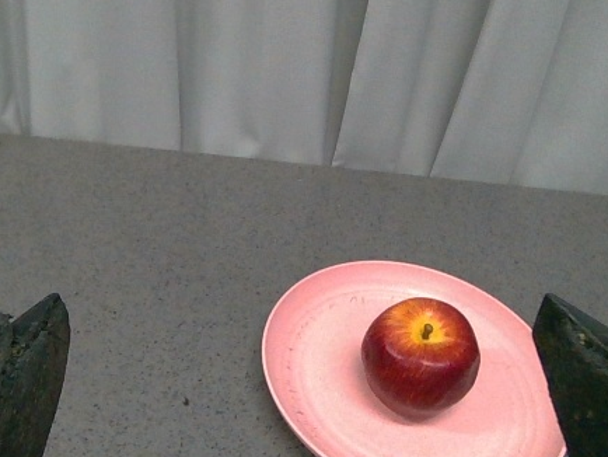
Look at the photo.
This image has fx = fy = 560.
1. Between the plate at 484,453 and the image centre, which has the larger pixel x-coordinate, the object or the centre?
The object
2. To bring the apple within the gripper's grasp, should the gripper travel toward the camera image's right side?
Yes
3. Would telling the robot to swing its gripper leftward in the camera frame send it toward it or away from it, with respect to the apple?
Away from it
